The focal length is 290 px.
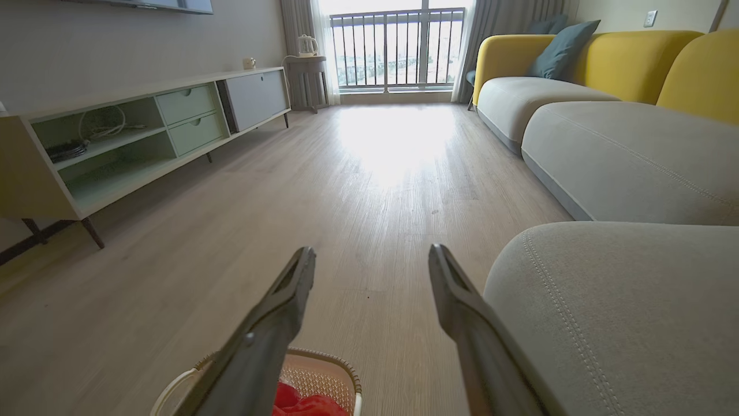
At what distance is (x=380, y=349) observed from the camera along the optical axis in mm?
662

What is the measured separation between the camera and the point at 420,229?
1085 millimetres

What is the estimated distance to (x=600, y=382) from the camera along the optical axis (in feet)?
0.812

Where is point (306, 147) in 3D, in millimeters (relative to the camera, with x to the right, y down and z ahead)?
(-449, -432, 2074)

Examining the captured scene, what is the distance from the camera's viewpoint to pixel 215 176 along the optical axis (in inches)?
66.56

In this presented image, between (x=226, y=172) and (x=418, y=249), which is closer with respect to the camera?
(x=418, y=249)

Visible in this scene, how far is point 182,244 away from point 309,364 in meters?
0.872

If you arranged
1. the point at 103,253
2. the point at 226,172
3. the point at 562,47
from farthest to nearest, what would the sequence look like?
the point at 562,47
the point at 226,172
the point at 103,253

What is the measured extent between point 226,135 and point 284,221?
925mm

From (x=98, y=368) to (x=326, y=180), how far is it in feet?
3.655

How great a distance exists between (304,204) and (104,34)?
158.2cm

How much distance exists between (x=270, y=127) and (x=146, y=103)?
1.457 metres

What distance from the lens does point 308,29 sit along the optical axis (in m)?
3.354

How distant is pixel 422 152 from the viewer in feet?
6.081

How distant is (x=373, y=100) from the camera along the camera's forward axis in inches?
141.28

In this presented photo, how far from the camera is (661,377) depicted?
0.743ft

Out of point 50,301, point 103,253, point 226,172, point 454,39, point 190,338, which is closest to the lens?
point 190,338

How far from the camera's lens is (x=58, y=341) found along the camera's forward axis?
724 millimetres

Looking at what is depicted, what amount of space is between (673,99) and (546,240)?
1.397 meters

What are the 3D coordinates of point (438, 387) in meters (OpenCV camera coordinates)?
(0.144, 0.370, 0.579)

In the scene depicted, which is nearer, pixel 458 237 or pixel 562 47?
pixel 458 237

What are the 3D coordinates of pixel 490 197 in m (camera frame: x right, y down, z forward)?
(0.546, -0.041, 1.272)

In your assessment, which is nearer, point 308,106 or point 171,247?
point 171,247
